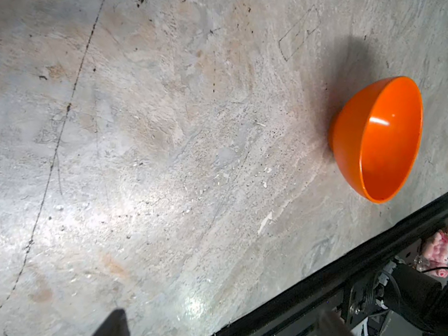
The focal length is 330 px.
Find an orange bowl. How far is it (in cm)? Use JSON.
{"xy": [383, 131], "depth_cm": 35.0}
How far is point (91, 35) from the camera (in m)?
0.184
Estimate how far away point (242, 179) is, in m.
0.277
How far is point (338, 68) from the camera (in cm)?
32.9
